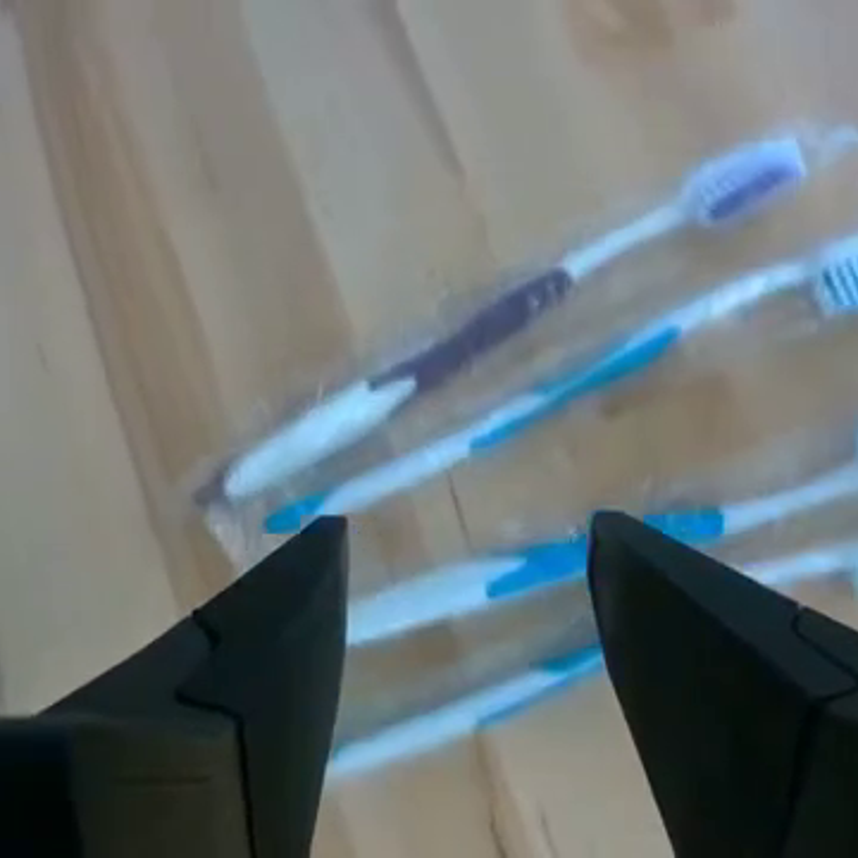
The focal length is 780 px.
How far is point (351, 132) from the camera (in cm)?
22.8
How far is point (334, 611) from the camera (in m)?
0.090
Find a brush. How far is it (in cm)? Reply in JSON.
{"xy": [740, 179], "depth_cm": 19.3}
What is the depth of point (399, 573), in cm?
20.2
